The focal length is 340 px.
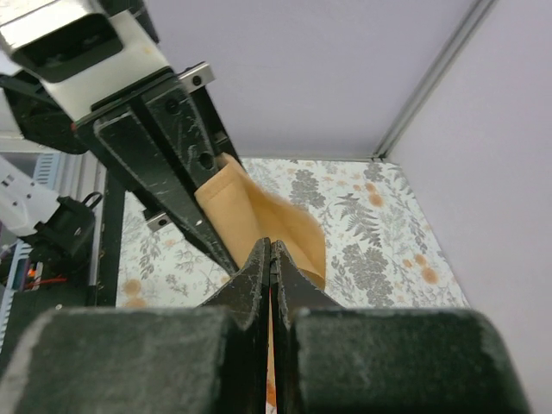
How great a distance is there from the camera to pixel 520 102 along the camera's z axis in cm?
61.3

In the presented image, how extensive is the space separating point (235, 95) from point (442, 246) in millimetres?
596

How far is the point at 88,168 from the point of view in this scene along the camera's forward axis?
697 mm

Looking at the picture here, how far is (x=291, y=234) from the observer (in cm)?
18.8

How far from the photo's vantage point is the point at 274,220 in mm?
185

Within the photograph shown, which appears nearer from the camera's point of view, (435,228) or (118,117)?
(118,117)

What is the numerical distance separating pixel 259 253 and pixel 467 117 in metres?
0.757

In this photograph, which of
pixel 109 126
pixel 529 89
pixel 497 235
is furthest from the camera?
pixel 497 235

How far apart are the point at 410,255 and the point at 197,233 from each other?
2.241 feet

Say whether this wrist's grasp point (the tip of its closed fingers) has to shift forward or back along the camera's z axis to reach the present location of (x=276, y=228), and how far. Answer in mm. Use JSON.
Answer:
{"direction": "forward", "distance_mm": 36}

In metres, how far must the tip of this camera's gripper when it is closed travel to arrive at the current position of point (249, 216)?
0.035

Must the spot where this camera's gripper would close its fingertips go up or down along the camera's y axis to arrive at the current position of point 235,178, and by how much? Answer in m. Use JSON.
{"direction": "up", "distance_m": 0.033}

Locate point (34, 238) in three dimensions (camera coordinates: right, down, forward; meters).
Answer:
(-0.325, 0.041, 0.454)

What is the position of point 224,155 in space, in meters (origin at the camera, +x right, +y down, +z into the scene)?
(-0.031, -0.033, 0.211)

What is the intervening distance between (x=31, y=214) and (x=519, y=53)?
837 mm

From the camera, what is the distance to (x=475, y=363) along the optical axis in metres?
0.031

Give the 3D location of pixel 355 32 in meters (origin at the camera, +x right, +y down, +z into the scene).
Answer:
(0.163, -0.353, 0.674)

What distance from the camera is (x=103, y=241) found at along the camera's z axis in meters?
0.620

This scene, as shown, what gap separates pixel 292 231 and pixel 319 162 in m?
0.707

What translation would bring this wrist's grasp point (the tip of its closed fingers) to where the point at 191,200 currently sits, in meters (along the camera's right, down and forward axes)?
(-0.044, -0.022, 0.037)

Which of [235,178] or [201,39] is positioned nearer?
[235,178]

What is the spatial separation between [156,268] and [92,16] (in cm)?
52.6

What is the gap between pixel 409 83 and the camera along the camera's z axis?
810 mm

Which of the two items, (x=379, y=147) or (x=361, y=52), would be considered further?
(x=379, y=147)

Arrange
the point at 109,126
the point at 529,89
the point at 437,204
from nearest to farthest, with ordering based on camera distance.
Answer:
1. the point at 109,126
2. the point at 529,89
3. the point at 437,204

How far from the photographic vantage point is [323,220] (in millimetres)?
767

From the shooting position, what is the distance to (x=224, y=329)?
0.037m
